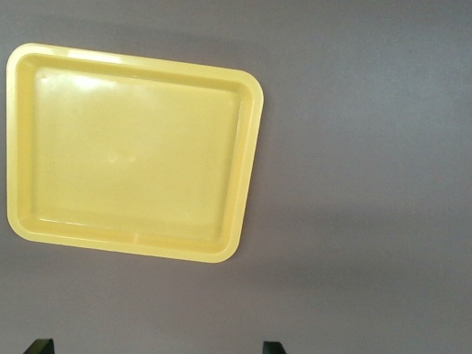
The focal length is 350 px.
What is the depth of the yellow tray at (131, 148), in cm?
47.5
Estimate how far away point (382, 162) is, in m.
0.506
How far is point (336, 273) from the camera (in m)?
0.550
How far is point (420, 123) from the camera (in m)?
0.491
